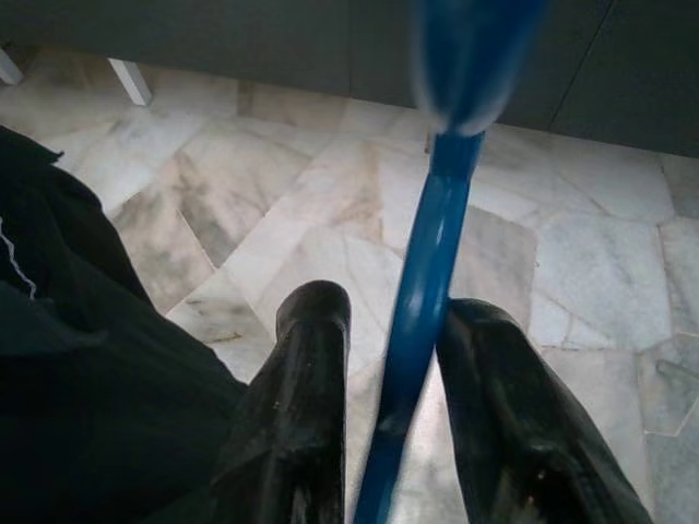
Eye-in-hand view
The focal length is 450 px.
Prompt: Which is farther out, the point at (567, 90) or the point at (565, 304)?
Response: the point at (565, 304)

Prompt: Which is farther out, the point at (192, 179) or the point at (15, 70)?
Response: the point at (15, 70)

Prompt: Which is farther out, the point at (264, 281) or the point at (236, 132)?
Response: the point at (236, 132)

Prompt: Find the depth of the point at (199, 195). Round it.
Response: 102 cm

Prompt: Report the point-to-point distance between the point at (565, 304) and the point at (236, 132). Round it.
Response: 87 cm

